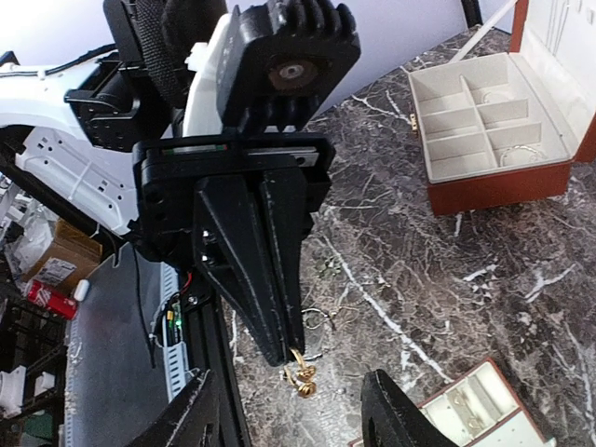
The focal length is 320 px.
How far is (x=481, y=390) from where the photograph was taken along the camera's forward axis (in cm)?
22.7

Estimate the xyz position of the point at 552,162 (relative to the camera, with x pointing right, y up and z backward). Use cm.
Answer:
(27.5, 6.4, -25.1)

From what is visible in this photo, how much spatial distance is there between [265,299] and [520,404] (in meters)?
0.251

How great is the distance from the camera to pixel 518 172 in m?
0.272

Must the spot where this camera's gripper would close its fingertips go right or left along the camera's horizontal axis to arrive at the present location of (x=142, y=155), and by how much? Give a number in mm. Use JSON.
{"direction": "left", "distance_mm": 64}

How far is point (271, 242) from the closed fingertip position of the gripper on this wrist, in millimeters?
58

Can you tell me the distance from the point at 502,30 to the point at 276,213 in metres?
0.702

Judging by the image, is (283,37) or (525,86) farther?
(525,86)

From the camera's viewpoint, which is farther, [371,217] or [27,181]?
[27,181]

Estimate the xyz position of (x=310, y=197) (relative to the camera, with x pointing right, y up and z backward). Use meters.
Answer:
(0.012, 0.015, -0.178)

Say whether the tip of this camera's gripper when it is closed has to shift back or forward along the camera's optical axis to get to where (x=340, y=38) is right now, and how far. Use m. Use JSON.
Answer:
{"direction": "back", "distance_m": 0.018}

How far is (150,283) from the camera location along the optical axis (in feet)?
1.873

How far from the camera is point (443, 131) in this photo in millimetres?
409

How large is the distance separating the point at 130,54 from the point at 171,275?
17.64 inches

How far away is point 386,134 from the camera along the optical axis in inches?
18.69

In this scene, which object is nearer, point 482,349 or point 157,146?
point 157,146

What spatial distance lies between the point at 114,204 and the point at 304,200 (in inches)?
13.71

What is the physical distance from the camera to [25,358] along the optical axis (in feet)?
6.254

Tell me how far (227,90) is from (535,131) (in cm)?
40.5

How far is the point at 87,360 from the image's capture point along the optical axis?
554 mm

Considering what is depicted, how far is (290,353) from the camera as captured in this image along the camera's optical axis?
0.384 ft

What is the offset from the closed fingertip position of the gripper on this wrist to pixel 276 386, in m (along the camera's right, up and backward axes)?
(-0.016, -0.139, -0.250)

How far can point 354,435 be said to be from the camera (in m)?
0.271

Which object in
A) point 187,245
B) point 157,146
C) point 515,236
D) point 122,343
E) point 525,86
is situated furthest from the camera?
point 122,343

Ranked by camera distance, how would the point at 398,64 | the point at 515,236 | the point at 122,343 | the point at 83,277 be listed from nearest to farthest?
the point at 515,236
the point at 122,343
the point at 398,64
the point at 83,277

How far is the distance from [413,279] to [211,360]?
0.285m

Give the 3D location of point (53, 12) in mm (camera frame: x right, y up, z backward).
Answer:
(-412, 370, -365)
